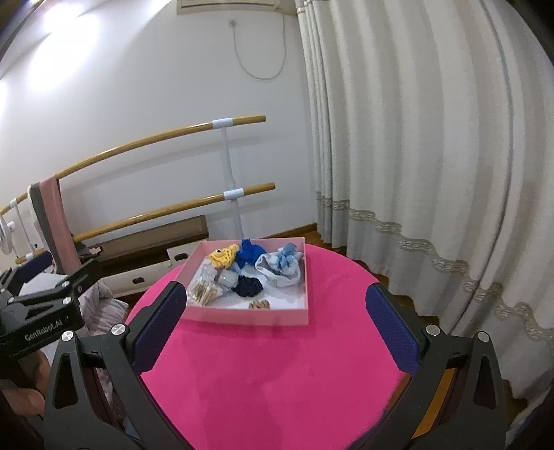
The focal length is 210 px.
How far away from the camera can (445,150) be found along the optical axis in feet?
2.287

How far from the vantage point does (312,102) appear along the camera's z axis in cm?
150.0

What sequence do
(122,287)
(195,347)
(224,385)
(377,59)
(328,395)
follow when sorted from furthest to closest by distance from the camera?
(122,287) > (377,59) > (195,347) > (224,385) > (328,395)

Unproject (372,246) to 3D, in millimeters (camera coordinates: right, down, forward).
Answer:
(694, 163, 1405)

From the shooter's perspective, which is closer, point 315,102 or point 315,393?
point 315,393

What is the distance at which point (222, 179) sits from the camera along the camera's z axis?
173.1 cm

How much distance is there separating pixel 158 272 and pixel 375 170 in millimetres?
1666

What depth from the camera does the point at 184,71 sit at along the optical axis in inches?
48.78

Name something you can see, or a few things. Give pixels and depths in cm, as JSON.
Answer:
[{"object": "bright pink cover", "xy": [270, 373], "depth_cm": 28.4}, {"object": "wooden double ballet barre", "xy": [164, 136], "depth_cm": 115.9}, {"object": "shallow pink box", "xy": [242, 317], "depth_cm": 37.0}, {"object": "yellow knitted toy", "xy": [224, 257], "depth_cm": 50.9}]

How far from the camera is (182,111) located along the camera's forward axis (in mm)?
1376

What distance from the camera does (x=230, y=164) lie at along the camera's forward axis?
55.71 inches

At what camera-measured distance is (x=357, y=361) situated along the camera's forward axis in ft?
0.920

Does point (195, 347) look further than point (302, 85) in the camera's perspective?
No

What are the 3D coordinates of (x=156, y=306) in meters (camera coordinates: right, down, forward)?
(-0.055, 0.039, 0.083)

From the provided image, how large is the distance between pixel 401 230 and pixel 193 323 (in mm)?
1178

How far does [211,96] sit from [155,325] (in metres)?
1.756

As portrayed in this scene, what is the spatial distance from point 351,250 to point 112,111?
221.8 cm

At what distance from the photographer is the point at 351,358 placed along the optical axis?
28.9 centimetres
